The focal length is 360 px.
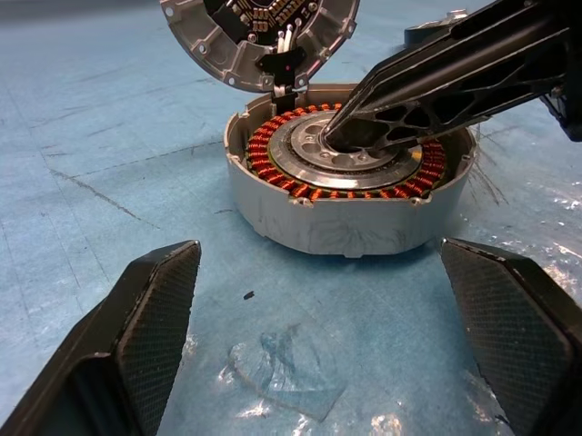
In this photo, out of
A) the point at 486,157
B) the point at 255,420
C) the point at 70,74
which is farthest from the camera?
the point at 70,74

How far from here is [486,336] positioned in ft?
0.27

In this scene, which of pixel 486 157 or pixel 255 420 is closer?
pixel 255 420

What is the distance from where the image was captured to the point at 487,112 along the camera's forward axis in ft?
0.33

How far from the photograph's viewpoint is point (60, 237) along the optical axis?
14.1 centimetres

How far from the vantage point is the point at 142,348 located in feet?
0.22

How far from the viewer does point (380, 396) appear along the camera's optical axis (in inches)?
3.85

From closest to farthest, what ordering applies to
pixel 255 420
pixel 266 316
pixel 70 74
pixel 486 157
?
pixel 255 420 < pixel 266 316 < pixel 486 157 < pixel 70 74

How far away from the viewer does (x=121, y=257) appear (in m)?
0.13

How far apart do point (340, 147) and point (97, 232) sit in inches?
4.03

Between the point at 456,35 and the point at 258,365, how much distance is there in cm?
11.3

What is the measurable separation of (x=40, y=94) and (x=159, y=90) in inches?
3.23

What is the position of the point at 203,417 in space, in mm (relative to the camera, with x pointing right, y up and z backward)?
(-23, -52, -93)

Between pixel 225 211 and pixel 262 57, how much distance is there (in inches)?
2.65

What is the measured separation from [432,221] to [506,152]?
106 millimetres

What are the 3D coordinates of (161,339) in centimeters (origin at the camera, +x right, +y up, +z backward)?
(-2.8, -2.6, -7.6)

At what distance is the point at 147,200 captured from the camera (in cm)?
15.9

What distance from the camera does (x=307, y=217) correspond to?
11.5 cm

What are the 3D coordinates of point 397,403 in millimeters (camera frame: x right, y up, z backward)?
(29, -50, -96)

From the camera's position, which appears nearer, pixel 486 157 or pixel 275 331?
pixel 275 331

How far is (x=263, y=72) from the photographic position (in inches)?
6.06

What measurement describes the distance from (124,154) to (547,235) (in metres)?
0.20
